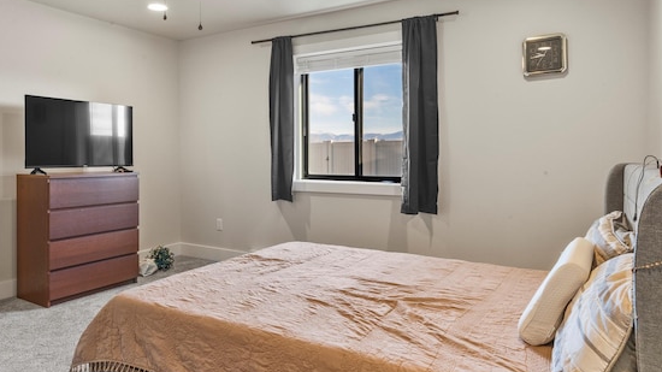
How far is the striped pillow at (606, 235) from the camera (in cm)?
176.5
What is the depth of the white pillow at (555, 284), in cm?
144.8
